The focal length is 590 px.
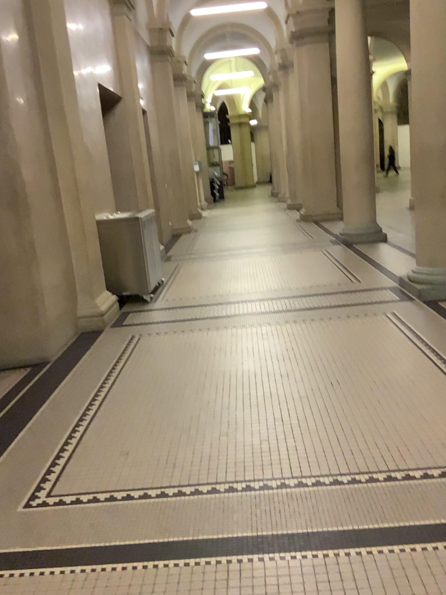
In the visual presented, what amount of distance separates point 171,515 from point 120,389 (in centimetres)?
159

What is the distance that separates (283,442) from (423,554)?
39.5 inches

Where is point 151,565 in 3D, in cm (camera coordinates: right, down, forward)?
(-27, 100, 221)

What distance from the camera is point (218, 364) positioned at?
4.26 m

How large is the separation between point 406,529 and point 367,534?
0.15 m

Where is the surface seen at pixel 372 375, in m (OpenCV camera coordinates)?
(0.95, 0.49, 3.78)

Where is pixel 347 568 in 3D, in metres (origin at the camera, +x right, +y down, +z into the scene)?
(0.43, 0.95, 2.08)

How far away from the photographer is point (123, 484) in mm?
2775

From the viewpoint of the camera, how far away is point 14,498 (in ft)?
9.01

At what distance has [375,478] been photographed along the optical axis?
2.61 meters

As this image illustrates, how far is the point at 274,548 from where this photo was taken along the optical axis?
223 cm

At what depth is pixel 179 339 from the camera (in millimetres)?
4954

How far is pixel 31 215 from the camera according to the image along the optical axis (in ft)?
16.1

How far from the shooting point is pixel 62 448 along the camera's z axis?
10.5 ft

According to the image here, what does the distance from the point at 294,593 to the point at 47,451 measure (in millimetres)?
1693

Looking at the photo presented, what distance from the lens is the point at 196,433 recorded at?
3207mm
